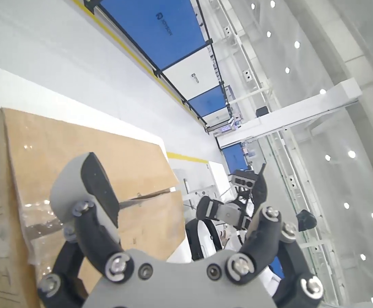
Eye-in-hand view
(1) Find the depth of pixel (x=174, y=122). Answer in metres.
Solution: About 3.286 m.
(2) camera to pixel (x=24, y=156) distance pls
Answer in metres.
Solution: About 0.144 m.
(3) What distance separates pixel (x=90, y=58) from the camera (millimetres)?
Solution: About 1548 mm.
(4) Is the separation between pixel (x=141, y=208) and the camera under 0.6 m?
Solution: Yes.
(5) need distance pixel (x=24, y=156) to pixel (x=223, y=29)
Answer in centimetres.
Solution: About 761.6 cm.
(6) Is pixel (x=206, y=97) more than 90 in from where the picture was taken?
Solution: Yes.
